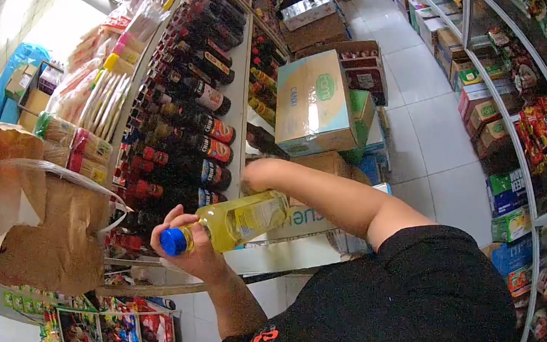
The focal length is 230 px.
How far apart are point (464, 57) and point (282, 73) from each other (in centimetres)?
111.5

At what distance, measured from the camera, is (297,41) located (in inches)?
49.22

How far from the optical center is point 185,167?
0.58m

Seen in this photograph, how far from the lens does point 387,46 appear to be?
57.38 inches

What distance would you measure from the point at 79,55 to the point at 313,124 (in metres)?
0.83

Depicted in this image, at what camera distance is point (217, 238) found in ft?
1.00

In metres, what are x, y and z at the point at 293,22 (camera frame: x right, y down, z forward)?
(0.129, -0.915, 1.173)

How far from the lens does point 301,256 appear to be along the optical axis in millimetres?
425

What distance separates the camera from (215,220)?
310mm

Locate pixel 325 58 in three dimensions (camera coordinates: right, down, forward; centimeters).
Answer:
(19.3, -41.2, 74.2)

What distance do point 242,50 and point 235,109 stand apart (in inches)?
12.70

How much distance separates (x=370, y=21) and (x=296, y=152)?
182.0 cm

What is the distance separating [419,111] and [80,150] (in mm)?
1678

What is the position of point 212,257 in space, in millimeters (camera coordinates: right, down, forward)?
(-79, 114, 274)

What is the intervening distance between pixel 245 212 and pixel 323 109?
47.4 centimetres

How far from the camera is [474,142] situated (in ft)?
2.87

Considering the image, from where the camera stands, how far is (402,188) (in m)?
1.31

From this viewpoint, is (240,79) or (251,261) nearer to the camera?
(251,261)

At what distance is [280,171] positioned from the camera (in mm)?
416
